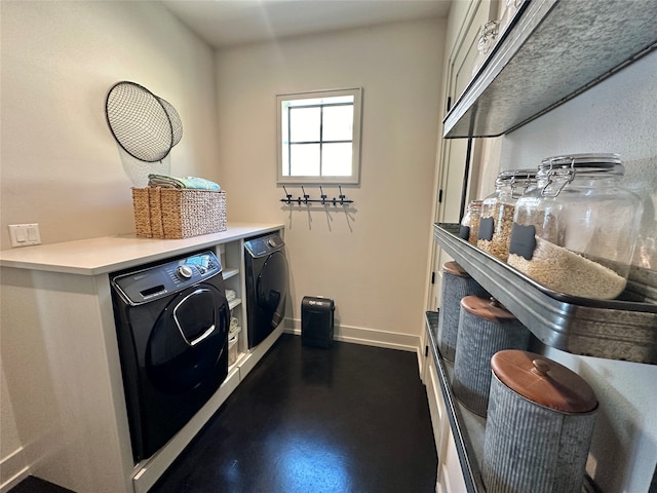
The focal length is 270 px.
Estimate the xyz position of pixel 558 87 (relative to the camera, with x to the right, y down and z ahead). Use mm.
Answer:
(502, -345, 584)

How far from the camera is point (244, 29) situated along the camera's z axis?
2.21 meters

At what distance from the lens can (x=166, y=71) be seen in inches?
81.7

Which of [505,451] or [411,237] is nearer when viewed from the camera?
[505,451]

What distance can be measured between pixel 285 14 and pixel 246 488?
3.00m

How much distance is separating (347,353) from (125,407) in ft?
5.50

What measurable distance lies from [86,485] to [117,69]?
2265 millimetres

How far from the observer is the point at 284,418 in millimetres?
1692

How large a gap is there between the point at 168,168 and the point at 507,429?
2476 mm

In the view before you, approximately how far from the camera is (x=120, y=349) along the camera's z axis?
107 centimetres

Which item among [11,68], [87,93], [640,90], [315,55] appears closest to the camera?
[640,90]

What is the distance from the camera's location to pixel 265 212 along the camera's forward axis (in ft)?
8.66

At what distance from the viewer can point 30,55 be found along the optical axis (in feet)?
4.19

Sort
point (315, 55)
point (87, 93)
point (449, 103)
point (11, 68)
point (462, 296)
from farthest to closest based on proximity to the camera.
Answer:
point (315, 55) > point (449, 103) > point (87, 93) > point (11, 68) > point (462, 296)

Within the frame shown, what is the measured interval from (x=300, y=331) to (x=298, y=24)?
2695 millimetres

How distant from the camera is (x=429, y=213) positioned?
90.4 inches

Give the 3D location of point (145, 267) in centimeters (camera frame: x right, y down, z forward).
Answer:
(-81, 9, 118)

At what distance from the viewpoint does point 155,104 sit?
76.1 inches

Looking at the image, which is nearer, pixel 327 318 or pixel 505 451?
pixel 505 451

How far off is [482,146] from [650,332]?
3.46 ft

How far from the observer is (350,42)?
7.23 ft

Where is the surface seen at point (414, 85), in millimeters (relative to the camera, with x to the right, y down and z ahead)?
(690, -1293, 2158)

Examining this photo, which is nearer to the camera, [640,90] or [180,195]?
[640,90]
